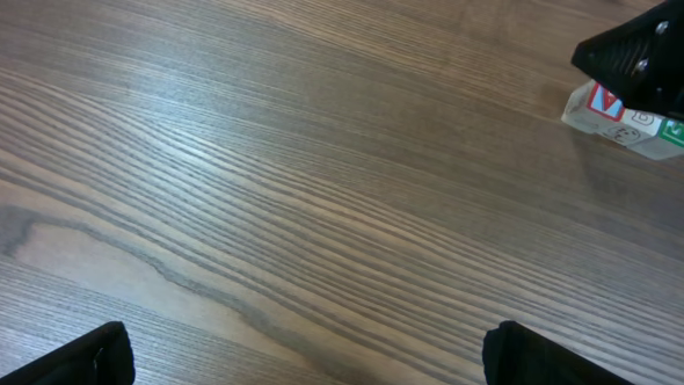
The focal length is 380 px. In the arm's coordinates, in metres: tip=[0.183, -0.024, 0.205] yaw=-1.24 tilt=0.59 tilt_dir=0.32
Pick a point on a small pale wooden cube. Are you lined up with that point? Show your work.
Small pale wooden cube: pixel (606, 104)
Going straight down, the gripper lands at: (310, 285)
Offset right in the picture ≈ 0.237 m
Offset up in the picture ≈ 0.148 m
Picture right, in the arm's axes = (cos(yaw), sin(yaw)) = (cos(-1.24), sin(-1.24)) = (0.325, -0.946)
Picture up, in the arm's axes = (-sin(yaw), cos(yaw)) = (0.946, 0.325)
Move = offset right · picture right + offset up · picture up = 0.237 · (0.325, -0.946) + 0.148 · (0.946, 0.325) = (0.217, -0.176) m
Goal = tip + move = (0.183, -0.024) + (0.217, -0.176) = (0.400, -0.200) m
Length of the move = √(0.217² + (-0.176)²) = 0.279 m
Lined up (within 0.02 m)? 0.279 ≥ 0.02, so no
